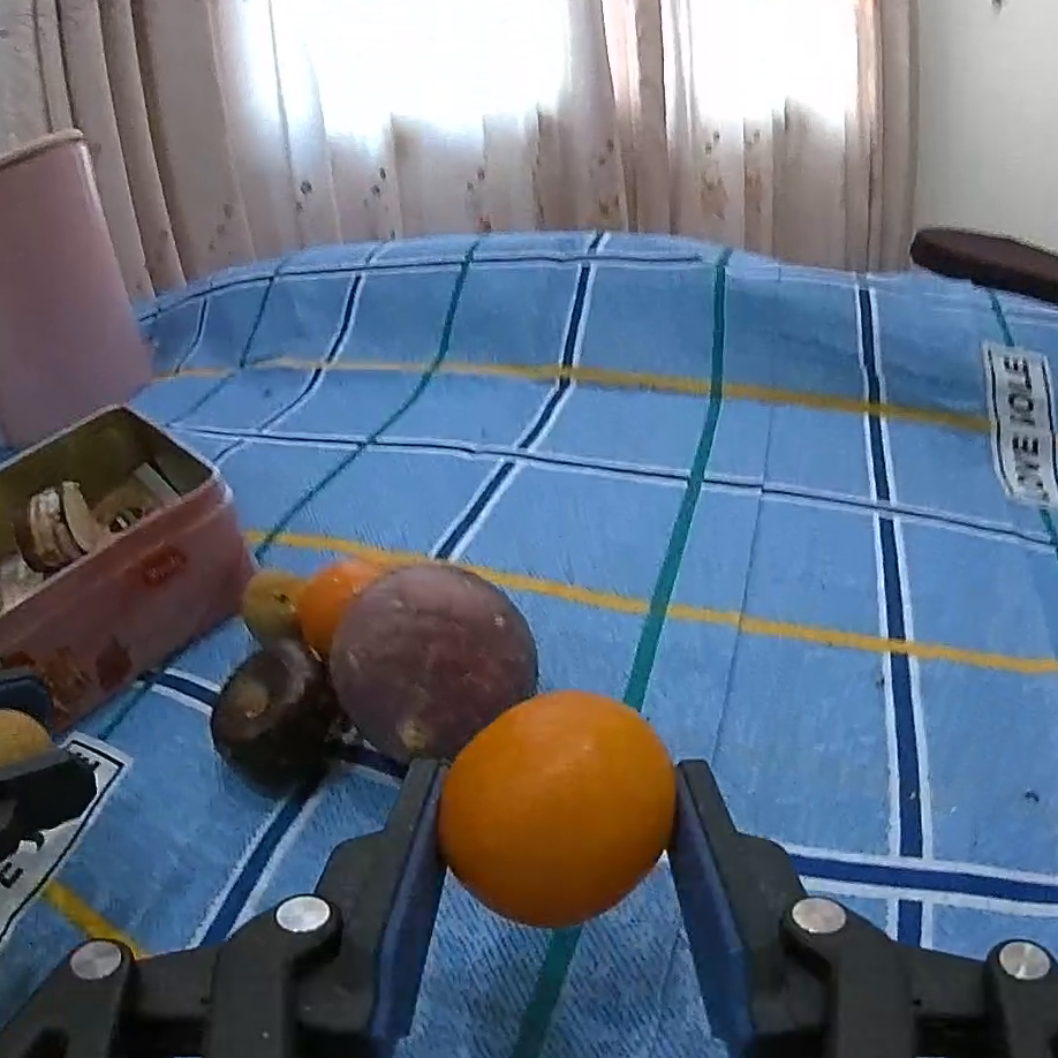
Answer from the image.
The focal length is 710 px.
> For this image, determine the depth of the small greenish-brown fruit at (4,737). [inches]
Around 4.7 inches.
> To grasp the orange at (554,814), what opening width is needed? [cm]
Around 3.7 centimetres.
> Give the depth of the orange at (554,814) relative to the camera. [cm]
Around 9.8 centimetres.
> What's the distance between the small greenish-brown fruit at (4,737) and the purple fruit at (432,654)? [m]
Around 0.103 metres.
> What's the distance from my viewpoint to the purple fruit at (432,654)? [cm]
Around 15.2 centimetres.
